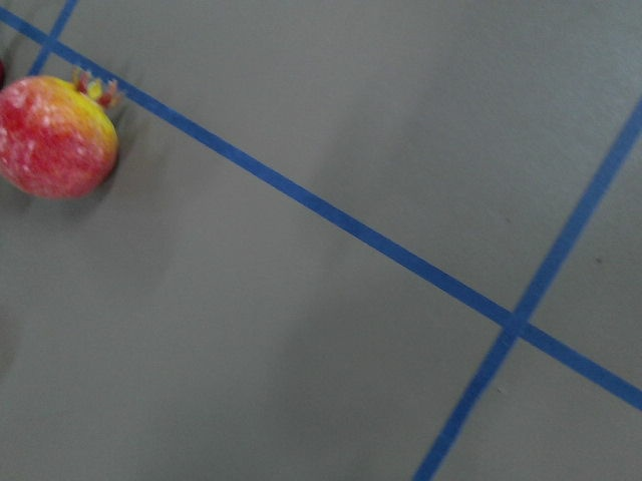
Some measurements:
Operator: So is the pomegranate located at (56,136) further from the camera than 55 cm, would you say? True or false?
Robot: false
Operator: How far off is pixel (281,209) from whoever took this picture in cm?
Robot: The camera's distance to pixel (281,209) comes out to 31.3 cm.
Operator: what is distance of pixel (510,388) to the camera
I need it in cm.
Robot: Pixel (510,388) has a depth from the camera of 27.5 cm.
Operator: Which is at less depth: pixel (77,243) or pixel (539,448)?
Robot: Between pixel (77,243) and pixel (539,448), the lens is nearest to pixel (539,448).
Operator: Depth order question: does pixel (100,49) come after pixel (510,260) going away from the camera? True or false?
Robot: true
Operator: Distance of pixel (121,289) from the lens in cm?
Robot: In this image, the depth of pixel (121,289) is roughly 33.5 cm.
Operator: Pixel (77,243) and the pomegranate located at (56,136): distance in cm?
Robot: Pixel (77,243) and the pomegranate located at (56,136) are 9.1 cm apart.
